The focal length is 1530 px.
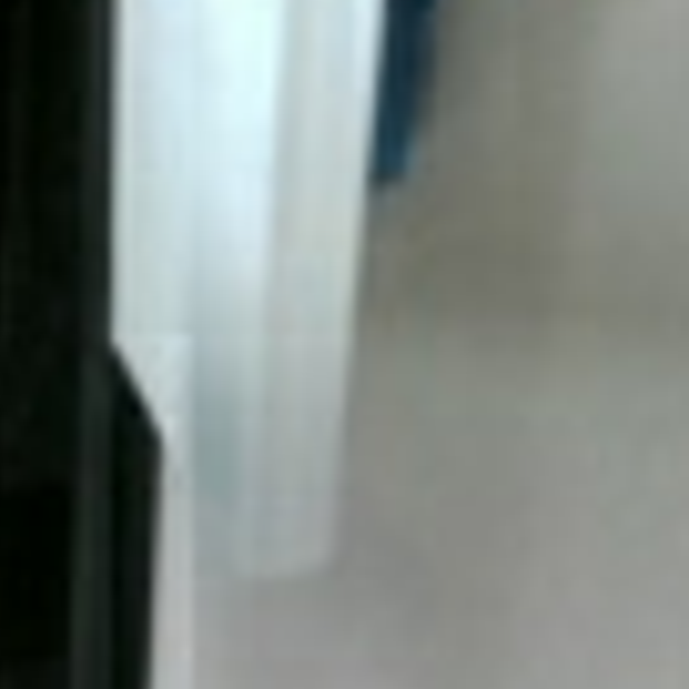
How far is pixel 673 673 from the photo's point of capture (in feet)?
0.433

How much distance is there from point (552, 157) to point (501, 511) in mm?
30

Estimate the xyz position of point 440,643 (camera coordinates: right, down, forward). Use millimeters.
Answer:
(8, 25, 130)

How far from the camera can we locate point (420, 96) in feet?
0.362

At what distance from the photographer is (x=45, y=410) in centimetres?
18.0

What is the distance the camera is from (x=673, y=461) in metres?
0.125

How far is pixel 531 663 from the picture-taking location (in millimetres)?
131

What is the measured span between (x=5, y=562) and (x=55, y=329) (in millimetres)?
33

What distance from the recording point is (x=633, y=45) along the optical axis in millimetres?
112

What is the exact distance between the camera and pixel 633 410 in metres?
0.123

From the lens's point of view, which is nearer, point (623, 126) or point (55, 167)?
point (623, 126)

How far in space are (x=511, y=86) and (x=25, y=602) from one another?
0.110 m

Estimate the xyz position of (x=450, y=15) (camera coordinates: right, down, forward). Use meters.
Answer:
(0.008, -0.024, 0.110)

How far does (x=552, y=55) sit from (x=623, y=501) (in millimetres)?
38

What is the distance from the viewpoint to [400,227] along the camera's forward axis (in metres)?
0.116

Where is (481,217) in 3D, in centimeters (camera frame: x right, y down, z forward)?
(1.0, -1.0, 11.6)

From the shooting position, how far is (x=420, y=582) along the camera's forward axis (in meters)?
0.128

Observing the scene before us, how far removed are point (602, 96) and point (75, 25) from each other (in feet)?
0.209

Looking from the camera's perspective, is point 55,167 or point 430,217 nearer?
point 430,217

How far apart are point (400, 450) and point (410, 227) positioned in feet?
0.062

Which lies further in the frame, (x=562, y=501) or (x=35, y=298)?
(x=35, y=298)
